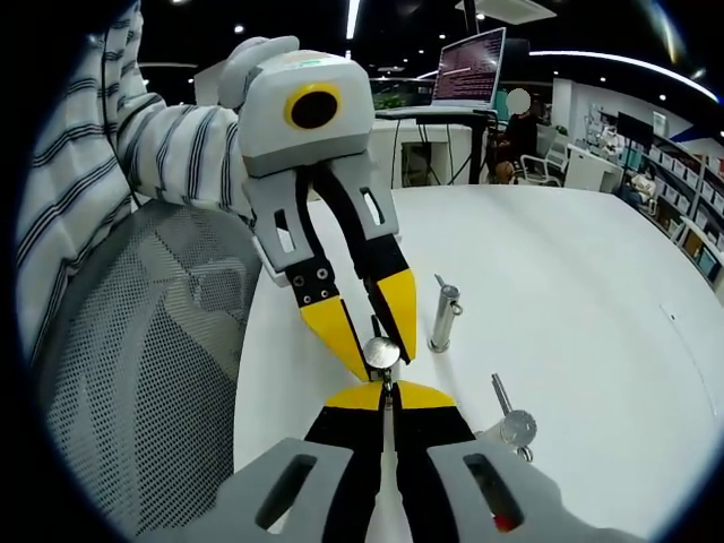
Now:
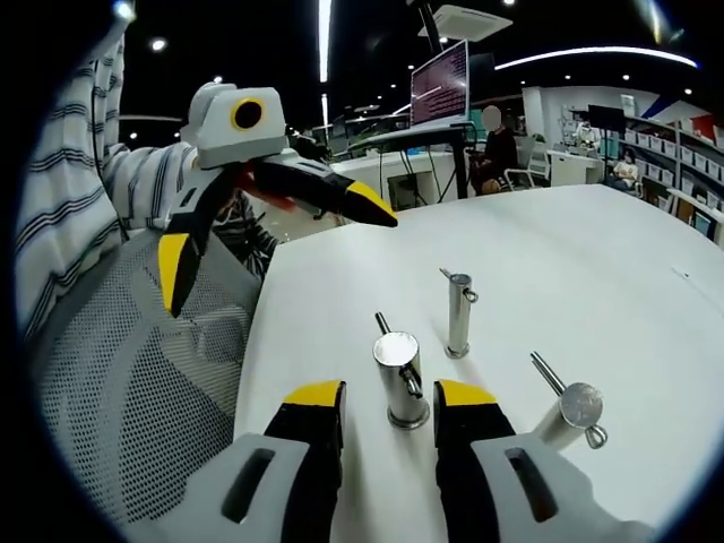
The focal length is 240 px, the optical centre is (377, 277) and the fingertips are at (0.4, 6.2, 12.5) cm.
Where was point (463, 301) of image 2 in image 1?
[449, 310]
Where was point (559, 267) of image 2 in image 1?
[549, 279]
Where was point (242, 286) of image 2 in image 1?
[245, 246]
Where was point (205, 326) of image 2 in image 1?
[202, 278]
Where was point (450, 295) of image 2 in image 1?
[439, 300]
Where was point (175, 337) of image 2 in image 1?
[176, 292]
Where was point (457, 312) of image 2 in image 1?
[443, 318]
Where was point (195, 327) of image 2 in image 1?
[192, 279]
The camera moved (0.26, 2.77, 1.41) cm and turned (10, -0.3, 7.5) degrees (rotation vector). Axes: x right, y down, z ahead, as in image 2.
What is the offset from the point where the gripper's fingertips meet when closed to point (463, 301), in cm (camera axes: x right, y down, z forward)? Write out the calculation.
In image 1: (449, 310)
Lens distortion: small
With the camera's turn undone = (449, 310) rotated by (-10, 0.3, -7.5) degrees = (460, 344)
Parallax in y = 344 - 301 = 43 px
Pixels from centre = 344 - 277 = 67 px
Depth = (focal length × move down - pixels from centre × move ahead) / parallax = (240 × 2.77 - 67 × 1.41) / 43 = (664.8 - 94.47) / 43 = 570.33 / 43 = 13.3 cm
Right of the camera ≈ 5.0 cm
Down from the camera ≈ 1.4 cm
Offset = (right, down, depth) - fingertips = (5.0, 1.4, 13.3) - (0.4, 6.2, 12.5) = (4.6, -4.8, 0.8) cm
Between the fingers? no
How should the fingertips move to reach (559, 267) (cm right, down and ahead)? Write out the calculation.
In image 1: (549, 279)
Lens distortion: too large to triangulate
Depth by eye ≈ 22.5 cm
Right of the camera ≈ 21.6 cm
Down from the camera ≈ -1.2 cm
Offset = (right, down, depth) - fingertips = (21.6, -1.2, 22.5) - (0.4, 6.2, 12.5) = (21.2, -7.4, 10.0) cm
Between the fingers? no
